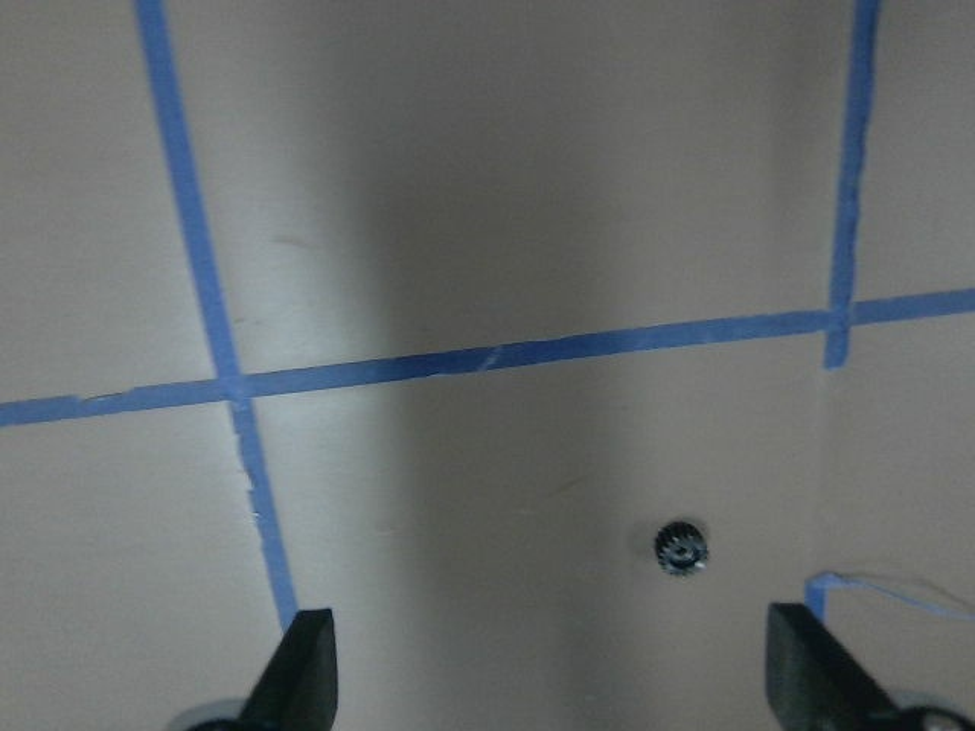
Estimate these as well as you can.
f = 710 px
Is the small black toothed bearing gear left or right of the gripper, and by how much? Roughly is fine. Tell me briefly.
3 in right or so.
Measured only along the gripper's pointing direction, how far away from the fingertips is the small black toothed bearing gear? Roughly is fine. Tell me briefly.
6 in forward.
